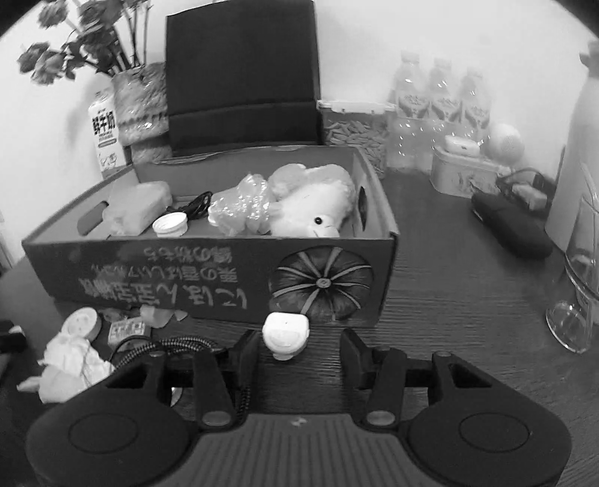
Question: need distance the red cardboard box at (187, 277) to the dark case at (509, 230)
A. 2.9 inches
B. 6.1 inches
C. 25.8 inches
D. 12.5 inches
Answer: D

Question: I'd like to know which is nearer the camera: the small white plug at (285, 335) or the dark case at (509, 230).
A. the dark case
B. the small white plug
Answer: B

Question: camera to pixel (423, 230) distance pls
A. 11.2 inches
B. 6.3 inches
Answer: A

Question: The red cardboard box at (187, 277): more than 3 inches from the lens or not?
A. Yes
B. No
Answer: A

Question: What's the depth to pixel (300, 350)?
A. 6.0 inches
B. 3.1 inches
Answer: A

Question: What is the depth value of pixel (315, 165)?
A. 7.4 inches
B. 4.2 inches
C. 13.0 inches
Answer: C

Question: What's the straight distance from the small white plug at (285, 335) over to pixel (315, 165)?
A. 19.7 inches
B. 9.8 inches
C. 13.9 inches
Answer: B

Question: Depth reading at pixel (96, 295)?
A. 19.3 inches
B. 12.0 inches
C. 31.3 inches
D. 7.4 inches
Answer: D

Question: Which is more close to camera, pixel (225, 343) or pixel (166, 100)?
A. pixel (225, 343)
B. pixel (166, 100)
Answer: A

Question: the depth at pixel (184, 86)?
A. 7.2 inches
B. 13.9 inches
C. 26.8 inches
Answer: B

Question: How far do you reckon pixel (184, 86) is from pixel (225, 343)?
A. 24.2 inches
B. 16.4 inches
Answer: B

